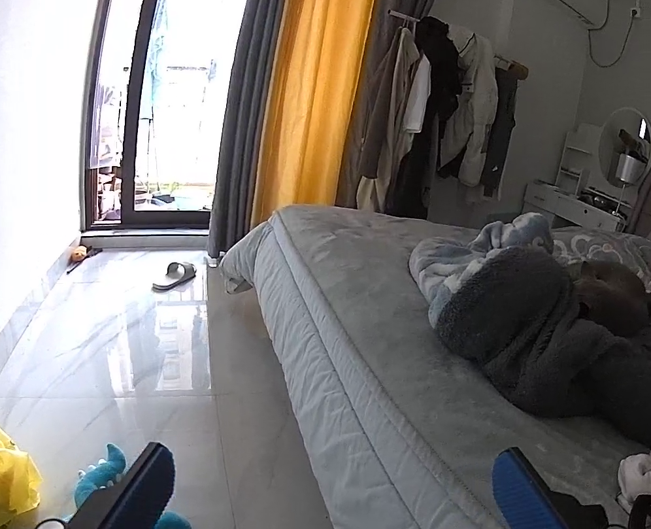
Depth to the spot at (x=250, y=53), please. 1642 millimeters
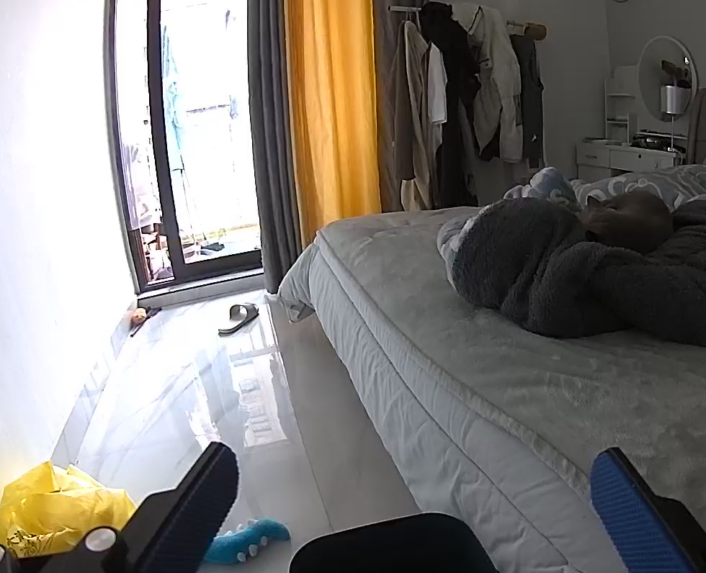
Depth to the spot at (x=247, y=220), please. 2368 millimeters
